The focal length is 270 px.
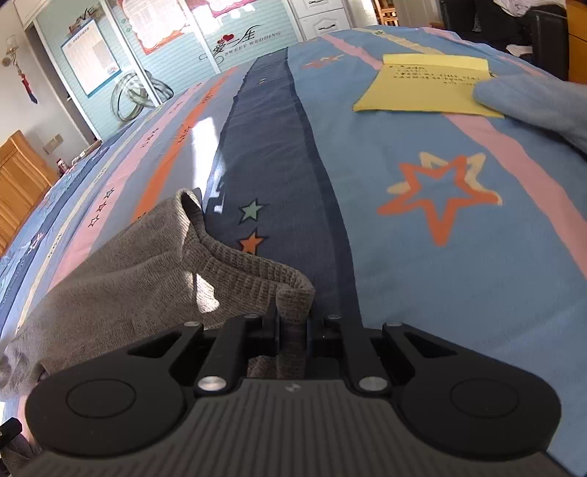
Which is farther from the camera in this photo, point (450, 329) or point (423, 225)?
point (423, 225)

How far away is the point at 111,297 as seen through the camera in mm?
203

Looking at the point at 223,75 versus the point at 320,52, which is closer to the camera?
the point at 320,52

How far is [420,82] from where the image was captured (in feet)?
1.173

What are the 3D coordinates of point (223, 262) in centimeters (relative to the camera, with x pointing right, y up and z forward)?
(-5.0, -1.6, 18.7)

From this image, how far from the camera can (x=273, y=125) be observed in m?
0.417

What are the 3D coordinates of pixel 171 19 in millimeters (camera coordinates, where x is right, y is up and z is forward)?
(-958, 1700, 1440)

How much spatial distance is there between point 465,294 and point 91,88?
276.0 cm

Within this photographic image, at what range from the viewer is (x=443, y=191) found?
0.694 ft

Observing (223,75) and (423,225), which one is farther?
(223,75)

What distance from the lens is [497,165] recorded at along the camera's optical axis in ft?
0.671

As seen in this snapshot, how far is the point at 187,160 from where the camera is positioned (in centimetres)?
45.2

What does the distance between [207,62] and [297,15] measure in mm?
801

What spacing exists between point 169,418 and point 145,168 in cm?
60.2

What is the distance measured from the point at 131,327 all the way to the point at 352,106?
1.300 feet

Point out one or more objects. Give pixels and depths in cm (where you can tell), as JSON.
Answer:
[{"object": "light blue cloth", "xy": [539, 102]}, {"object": "bedspread", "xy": [422, 286], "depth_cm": 16.8}, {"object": "grey sweater", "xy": [121, 282], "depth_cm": 20.6}]

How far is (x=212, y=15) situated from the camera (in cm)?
149.3

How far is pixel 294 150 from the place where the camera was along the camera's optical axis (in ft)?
1.106
